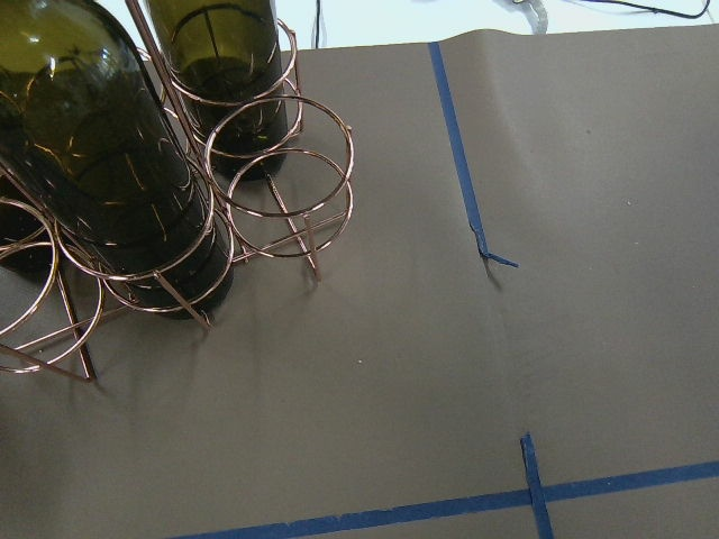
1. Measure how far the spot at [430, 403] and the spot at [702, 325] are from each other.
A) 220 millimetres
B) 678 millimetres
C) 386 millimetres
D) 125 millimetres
A
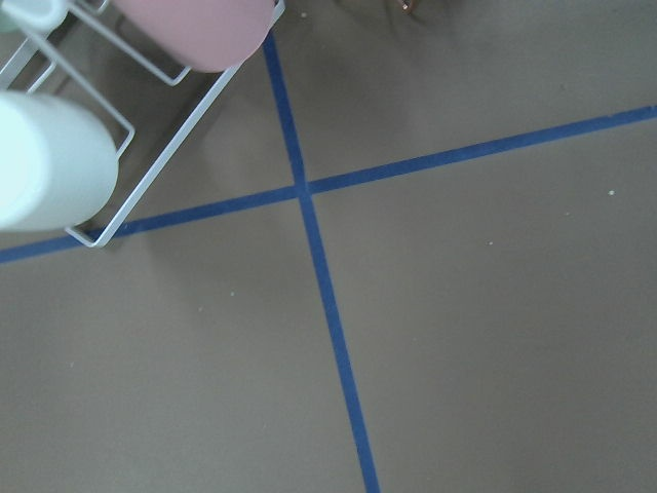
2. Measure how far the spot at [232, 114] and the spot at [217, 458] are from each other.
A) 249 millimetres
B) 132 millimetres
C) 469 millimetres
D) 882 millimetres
A
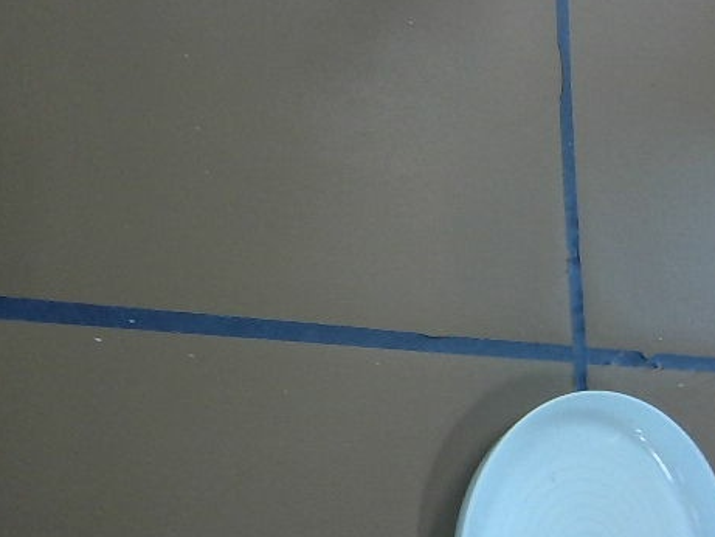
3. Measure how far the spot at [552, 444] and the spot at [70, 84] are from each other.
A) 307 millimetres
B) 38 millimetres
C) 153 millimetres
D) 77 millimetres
A
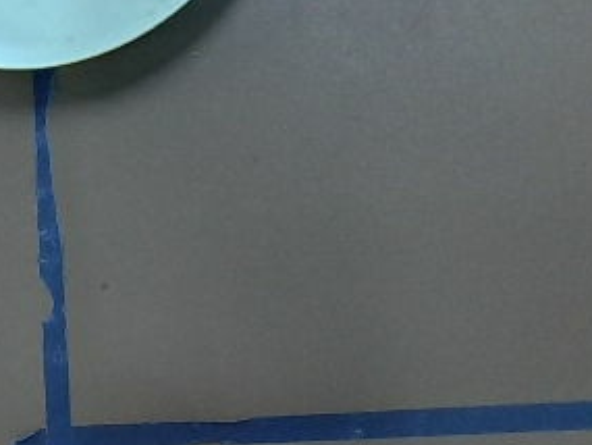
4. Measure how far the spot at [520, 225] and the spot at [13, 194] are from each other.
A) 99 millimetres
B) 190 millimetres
B
